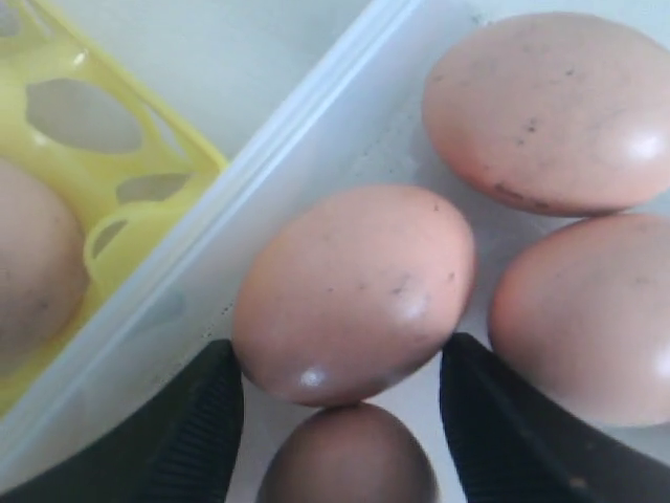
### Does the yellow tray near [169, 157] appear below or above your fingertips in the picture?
above

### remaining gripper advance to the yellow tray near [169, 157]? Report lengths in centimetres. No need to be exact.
3 cm

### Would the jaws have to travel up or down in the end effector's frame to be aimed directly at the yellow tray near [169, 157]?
up

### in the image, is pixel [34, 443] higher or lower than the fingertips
lower

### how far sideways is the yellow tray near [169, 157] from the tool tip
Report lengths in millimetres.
left: 44 mm

